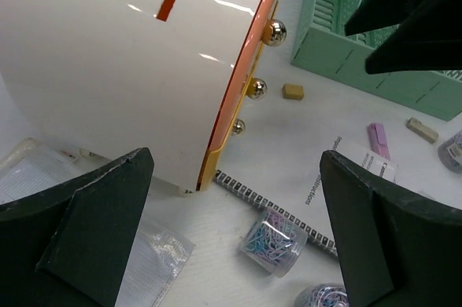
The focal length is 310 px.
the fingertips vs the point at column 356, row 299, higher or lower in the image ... Higher.
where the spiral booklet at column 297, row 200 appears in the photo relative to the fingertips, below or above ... Below.
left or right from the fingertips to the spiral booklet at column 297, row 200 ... Right.
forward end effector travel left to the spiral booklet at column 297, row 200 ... 0.09 m.
